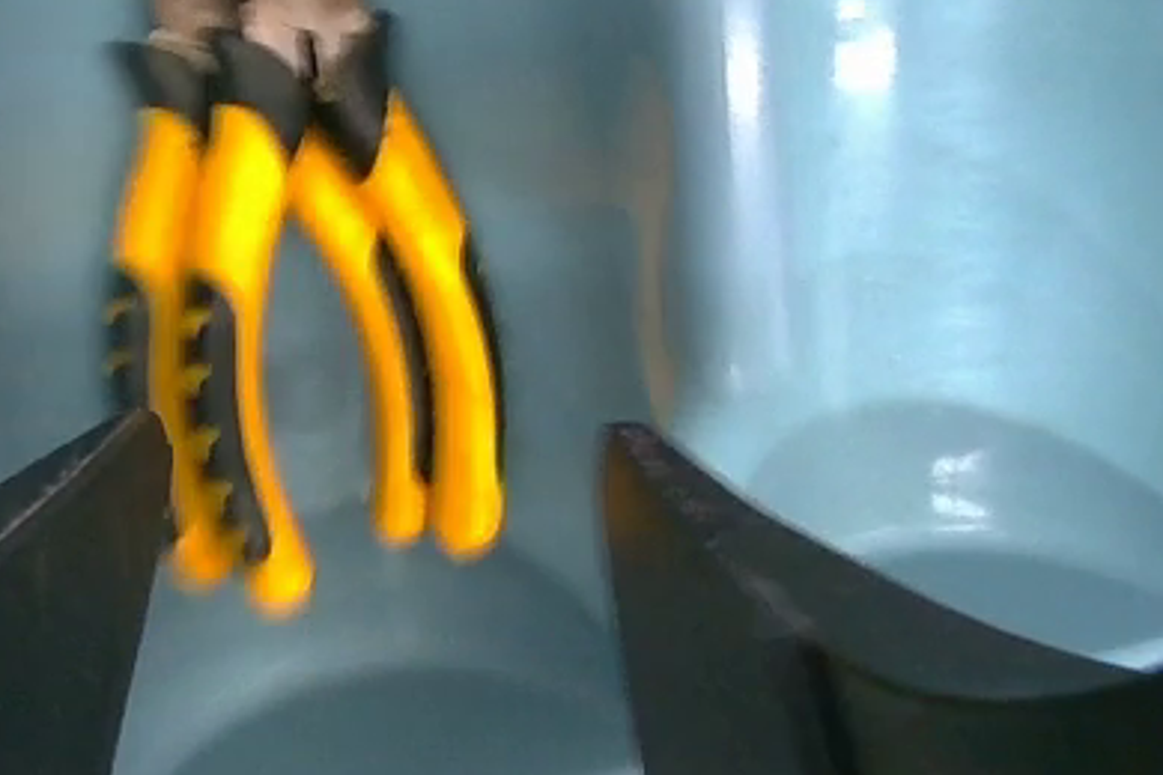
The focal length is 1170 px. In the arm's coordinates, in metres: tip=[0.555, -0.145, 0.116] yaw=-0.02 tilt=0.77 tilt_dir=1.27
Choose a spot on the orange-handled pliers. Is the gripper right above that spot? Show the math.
Orange-handled pliers: pixel (272, 114)
Where the gripper would land: (299, 344)
Error right in the image ≈ -0.008 m
Error up in the image ≈ 0.042 m
Image right, in the arm's axes = (cos(yaw), sin(yaw)) = (cos(-0.02), sin(-0.02)) = (1.000, -0.020)
Image up, in the arm's axes = (-sin(yaw), cos(yaw)) = (0.020, 1.000)
Move = error right × image right + error up × image up = -0.008 × (1.000, -0.020) + 0.042 × (0.020, 1.000) = (-0.007, 0.042) m
Target = tip + move = (0.555, -0.145) + (-0.007, 0.042) = (0.548, -0.103) m
Distance to move = √((-0.007)² + 0.042²) = 0.043 m
Lined up (within 0.02 m)? 0.043 ≥ 0.02, so no
